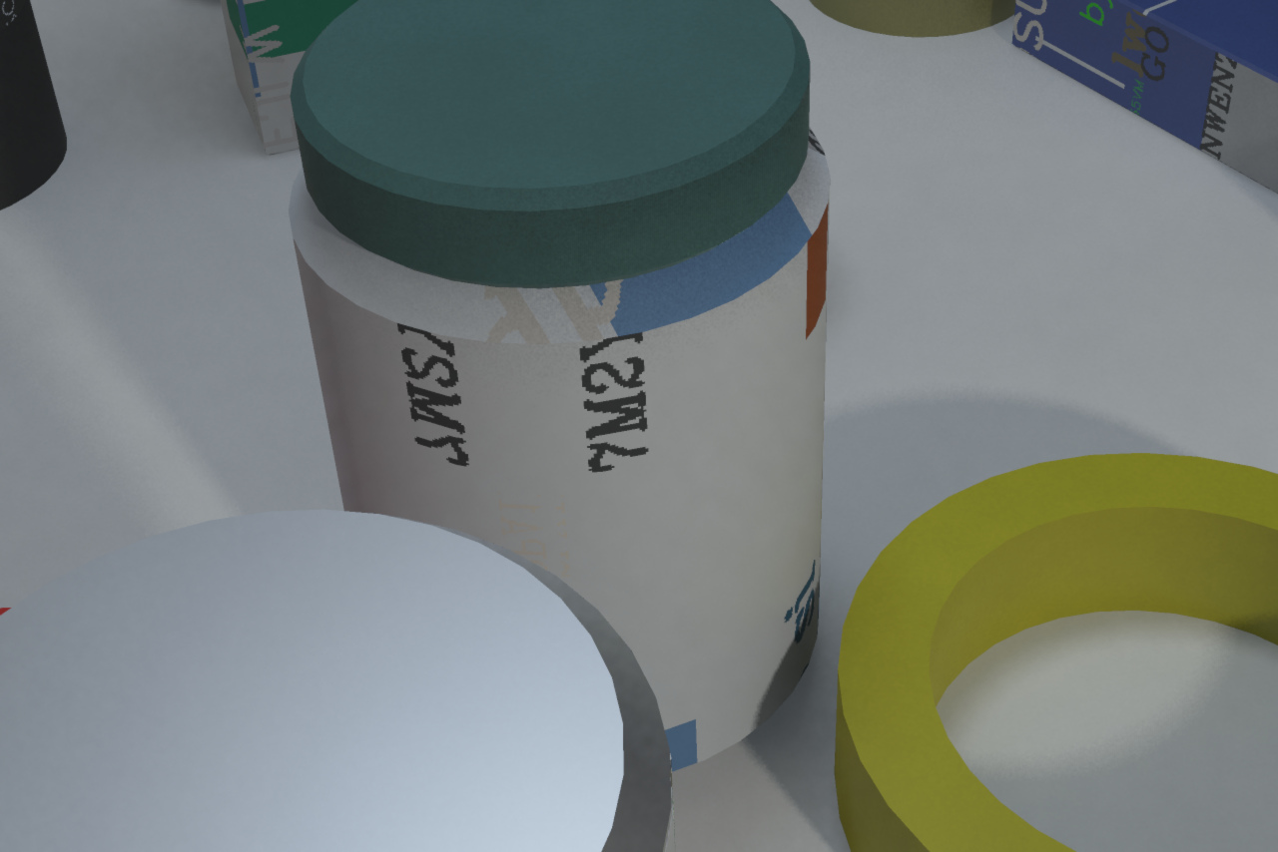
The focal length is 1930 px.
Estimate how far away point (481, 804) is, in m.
0.164
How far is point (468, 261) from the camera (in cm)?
24.1
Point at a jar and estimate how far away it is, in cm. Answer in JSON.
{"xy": [584, 312], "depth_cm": 24.4}
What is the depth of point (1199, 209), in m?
0.424
